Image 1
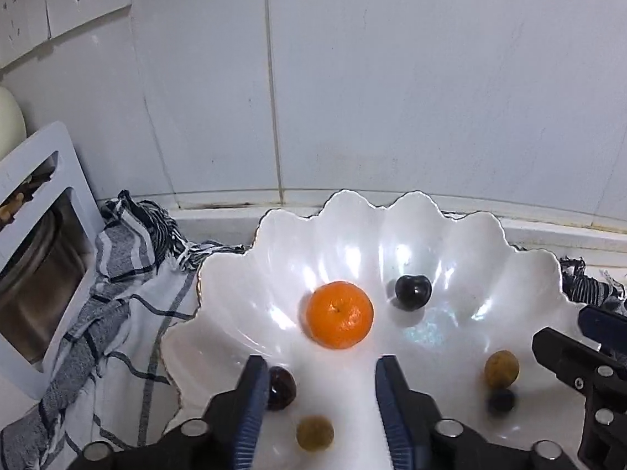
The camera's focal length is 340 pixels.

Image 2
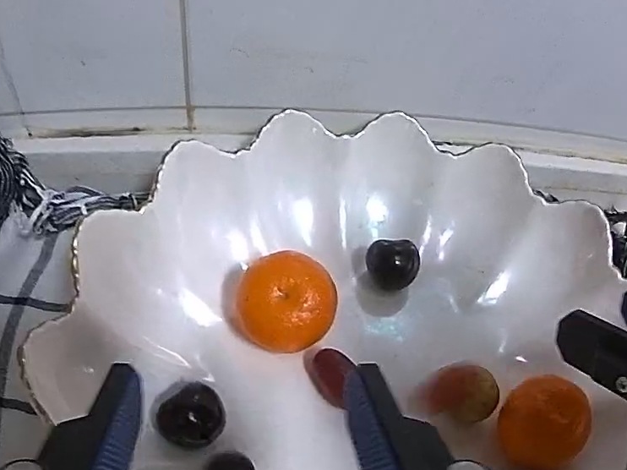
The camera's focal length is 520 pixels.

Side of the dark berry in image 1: right.
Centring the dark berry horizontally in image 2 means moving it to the right.
